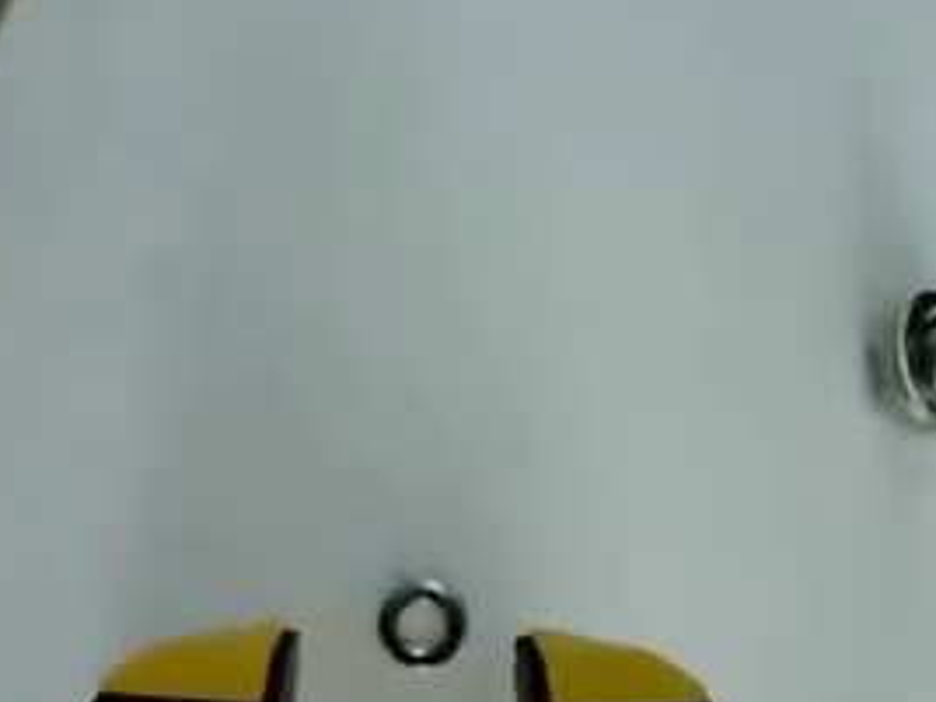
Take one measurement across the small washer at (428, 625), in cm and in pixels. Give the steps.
True size ≈ 1.8 cm
Endpoints: (378, 625), (466, 625)
Apparent size = 466 − 378 = 88 px
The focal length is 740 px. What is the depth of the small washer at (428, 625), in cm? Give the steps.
Distance from the camera = focal length × true size ÷ apparent size = 740 × 1.8 ÷ 88 = 15.1 cm
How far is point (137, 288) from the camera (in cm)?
17.4
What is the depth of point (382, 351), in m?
0.166
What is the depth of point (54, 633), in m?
0.149
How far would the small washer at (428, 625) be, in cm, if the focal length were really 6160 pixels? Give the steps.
Distance from the camera = focal length × true size ÷ apparent size = 6160 × 1.8 ÷ 88 = 126.0 cm
